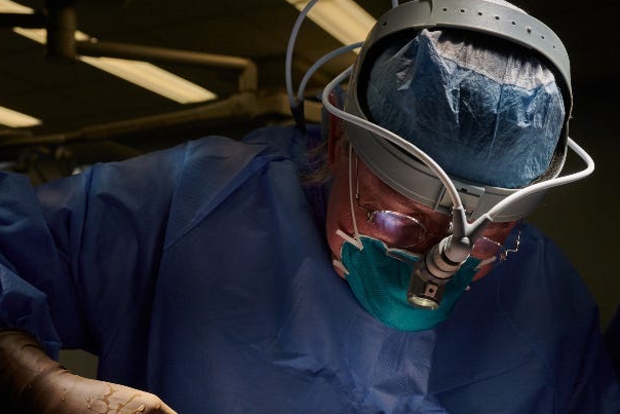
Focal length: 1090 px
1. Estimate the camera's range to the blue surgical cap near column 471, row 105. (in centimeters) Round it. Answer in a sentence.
From the lens, the blue surgical cap near column 471, row 105 is about 92cm away.
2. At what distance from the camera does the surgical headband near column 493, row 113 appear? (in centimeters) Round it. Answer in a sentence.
The camera is separated from the surgical headband near column 493, row 113 by 92cm.
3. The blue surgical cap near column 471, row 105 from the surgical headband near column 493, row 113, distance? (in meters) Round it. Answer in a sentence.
The segment joining the blue surgical cap near column 471, row 105 and the surgical headband near column 493, row 113 has a length of 0.02m.
